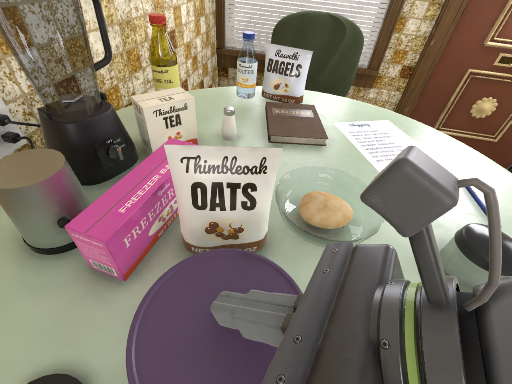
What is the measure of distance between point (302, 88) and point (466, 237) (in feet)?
2.20

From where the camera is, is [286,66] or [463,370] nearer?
[463,370]

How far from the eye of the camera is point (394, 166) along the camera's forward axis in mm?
92

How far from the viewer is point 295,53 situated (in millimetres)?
850

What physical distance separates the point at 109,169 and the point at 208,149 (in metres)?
0.33

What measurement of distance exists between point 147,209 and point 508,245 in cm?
56.3

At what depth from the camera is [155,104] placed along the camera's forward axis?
55.6cm

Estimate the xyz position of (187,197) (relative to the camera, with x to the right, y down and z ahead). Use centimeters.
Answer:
(-9.5, 0.8, 35.9)

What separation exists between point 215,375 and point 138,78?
1.07m

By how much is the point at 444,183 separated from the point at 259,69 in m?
1.96

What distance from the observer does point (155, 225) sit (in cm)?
43.3

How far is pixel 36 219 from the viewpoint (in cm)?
37.4

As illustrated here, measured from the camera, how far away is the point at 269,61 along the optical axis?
34.49 inches

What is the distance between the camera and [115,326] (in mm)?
349

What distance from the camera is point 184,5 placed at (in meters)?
1.25

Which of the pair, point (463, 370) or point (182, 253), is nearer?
point (463, 370)

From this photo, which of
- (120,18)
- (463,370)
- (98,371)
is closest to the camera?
(463,370)

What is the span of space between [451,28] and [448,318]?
1997 millimetres

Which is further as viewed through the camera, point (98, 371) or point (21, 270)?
point (21, 270)

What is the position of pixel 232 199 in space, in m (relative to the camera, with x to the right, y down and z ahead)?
(-0.033, 0.010, 0.363)

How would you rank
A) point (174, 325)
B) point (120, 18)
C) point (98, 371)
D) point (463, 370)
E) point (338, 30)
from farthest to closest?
1. point (338, 30)
2. point (120, 18)
3. point (98, 371)
4. point (174, 325)
5. point (463, 370)

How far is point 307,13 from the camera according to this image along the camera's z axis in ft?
4.22

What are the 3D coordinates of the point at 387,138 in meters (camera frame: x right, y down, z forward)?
(0.402, -0.163, 0.795)
